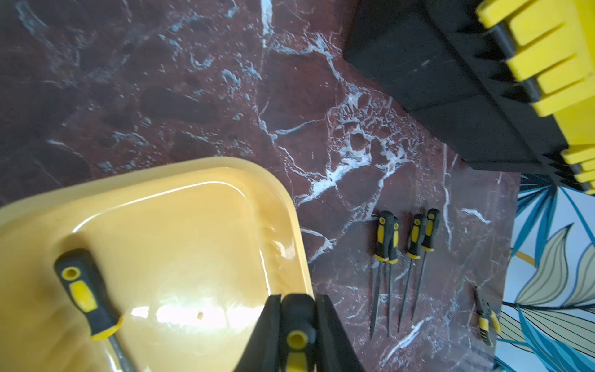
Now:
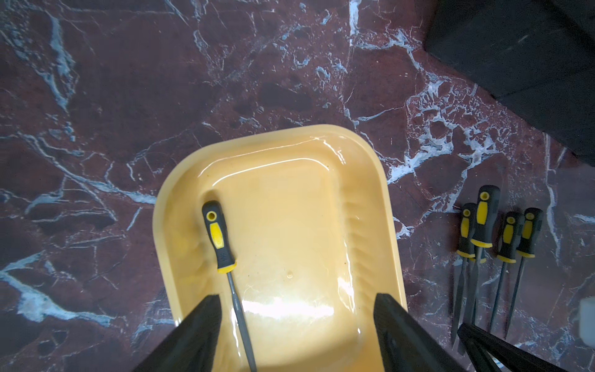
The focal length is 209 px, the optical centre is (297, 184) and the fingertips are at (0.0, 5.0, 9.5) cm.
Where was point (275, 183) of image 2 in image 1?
[174, 214]
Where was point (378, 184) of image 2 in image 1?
[287, 215]
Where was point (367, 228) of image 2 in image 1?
[283, 257]
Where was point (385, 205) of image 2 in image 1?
[295, 236]
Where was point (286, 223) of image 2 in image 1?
[192, 259]
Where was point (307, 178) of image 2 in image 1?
[219, 202]
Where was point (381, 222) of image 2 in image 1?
[293, 252]
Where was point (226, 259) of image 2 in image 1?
[104, 321]
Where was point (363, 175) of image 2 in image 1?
[274, 206]
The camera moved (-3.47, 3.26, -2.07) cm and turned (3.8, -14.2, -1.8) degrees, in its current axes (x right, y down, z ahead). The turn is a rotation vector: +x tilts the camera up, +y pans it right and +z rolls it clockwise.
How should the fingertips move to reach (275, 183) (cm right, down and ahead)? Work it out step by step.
Match in image 1: (174, 214)
Lens distortion: small
Without the rotation = (174, 214) rotated by (-3.8, 14.2, 1.8) degrees = (234, 222)
Shift in x = 234 - 275 = -41 px
Pixels from centre = 234 - 297 = -63 px
Depth = (focal length * move right - pixels from centre * move ahead) / shift = (209 * (-3.47) - (-63) * (-2.07)) / (-41) = (-725.23 - 130.41) / (-41) = -855.64 / (-41) = 20.9 cm
Right of the camera = (x - centre x) * depth / focal length = (275 - 297) * 20.9 / 209 = -2.2 cm
Down from the camera = (y - centre y) * depth / focal length = (183 - 184) * 20.9 / 209 = -0.1 cm
From the fingertips = (right, down, depth) - fingertips = (-2.2, -0.1, 20.9) - (0.0, 5.0, 9.5) = (-2.2, -5.1, 11.4) cm
Between the fingers? no
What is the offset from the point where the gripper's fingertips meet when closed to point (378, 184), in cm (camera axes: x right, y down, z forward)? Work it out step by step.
Match in image 1: (287, 215)
Lens distortion: small
Without the rotation = (287, 215) rotated by (-3.8, 14.2, 1.8) degrees = (338, 231)
Shift in y = 231 - 184 = 47 px
Pixels from centre = 231 - 184 = 47 px
Depth = (focal length * move down - pixels from centre * move ahead) / shift = (209 * 3.26 - 47 * (-2.07)) / 47 = (681.34 - (-97.29)) / 47 = 778.63 / 47 = 16.6 cm
Right of the camera = (x - centre x) * depth / focal length = (378 - 297) * 16.6 / 209 = 6.4 cm
Down from the camera = (y - centre y) * depth / focal length = (184 - 184) * 16.6 / 209 = 0.0 cm
From the fingertips = (right, down, depth) - fingertips = (6.4, 0.0, 16.6) - (0.0, 5.0, 9.5) = (6.4, -5.0, 7.1) cm
Between the fingers? no
